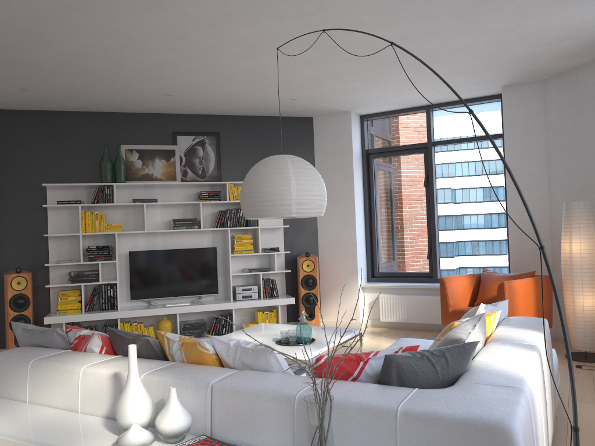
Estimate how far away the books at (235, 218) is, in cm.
685.0
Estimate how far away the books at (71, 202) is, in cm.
627.8
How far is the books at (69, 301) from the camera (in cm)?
629.1
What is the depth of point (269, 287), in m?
6.919
